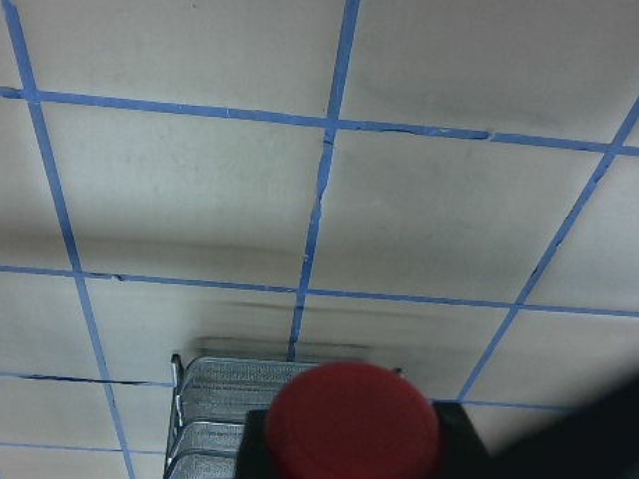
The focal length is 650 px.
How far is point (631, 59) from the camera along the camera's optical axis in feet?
1.578

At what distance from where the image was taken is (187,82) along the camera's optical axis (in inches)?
19.45

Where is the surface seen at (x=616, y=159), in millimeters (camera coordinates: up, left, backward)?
(69, -254, -559)

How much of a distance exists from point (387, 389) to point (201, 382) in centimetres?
68.3

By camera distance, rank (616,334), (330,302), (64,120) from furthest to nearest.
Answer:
(616,334)
(330,302)
(64,120)

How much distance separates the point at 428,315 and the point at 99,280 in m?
0.367

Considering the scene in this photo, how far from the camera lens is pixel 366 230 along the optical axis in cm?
63.0

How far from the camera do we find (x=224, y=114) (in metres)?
0.518

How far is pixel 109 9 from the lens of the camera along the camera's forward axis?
44.6 centimetres

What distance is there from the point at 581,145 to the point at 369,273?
245mm

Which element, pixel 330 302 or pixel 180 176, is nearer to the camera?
pixel 180 176

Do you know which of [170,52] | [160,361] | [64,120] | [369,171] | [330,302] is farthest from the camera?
[160,361]

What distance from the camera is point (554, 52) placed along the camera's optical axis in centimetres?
47.5

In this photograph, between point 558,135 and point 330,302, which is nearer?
point 558,135

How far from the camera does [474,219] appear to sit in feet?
2.025

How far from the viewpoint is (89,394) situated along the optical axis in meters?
0.899

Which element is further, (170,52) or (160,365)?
(160,365)

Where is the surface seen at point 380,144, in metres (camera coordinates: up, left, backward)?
(0.081, -0.052, -0.545)

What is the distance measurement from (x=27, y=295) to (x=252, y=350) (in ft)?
0.886

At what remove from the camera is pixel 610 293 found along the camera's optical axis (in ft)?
2.329

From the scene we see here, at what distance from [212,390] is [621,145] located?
1.697 ft

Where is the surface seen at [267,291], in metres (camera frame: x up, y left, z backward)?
(-0.057, 0.057, -0.709)

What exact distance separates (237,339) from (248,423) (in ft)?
2.168
